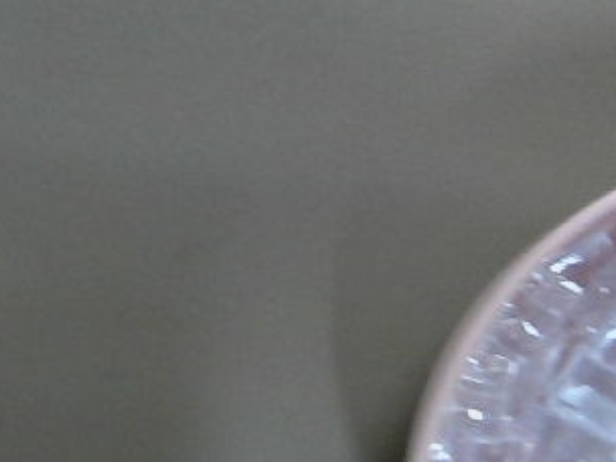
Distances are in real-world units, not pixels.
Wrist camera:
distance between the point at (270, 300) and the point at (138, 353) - 49 millimetres
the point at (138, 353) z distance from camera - 322 millimetres
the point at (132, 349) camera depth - 321 millimetres
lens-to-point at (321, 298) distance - 328 millimetres
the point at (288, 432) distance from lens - 326 millimetres
